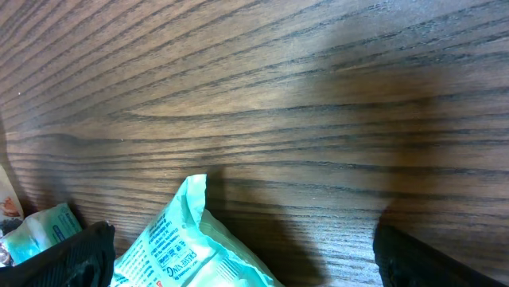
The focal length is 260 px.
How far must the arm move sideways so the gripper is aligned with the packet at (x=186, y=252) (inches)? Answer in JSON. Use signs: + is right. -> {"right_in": -1.0}
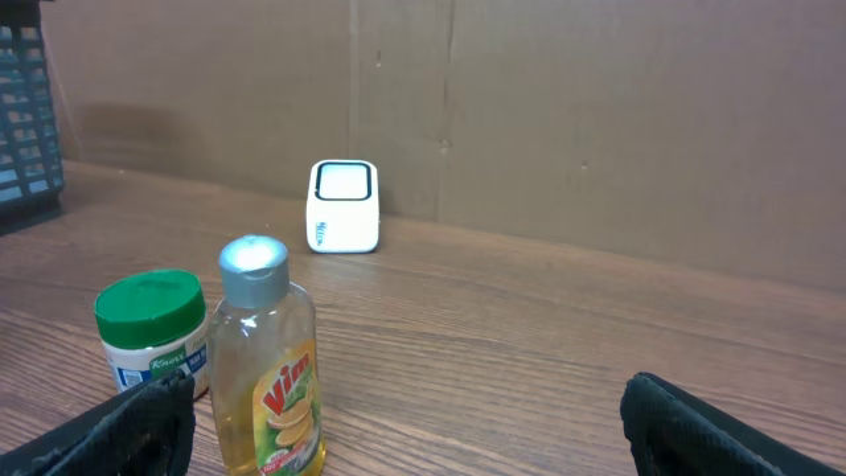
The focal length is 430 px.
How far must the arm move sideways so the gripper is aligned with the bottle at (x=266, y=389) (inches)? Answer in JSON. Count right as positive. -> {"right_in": -3.1}
